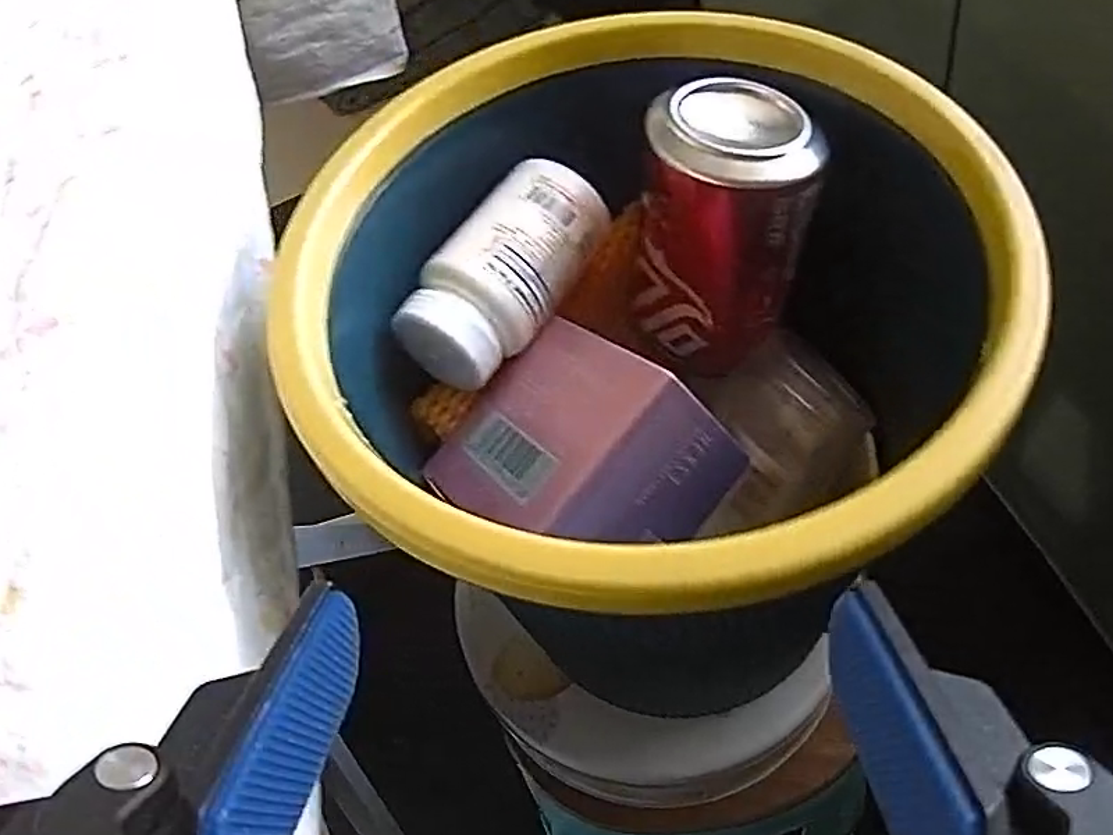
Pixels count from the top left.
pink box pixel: x=587, y=451
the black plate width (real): No black plate visible.
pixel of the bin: x=1014, y=281
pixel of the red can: x=726, y=233
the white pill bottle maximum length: 9 centimetres.
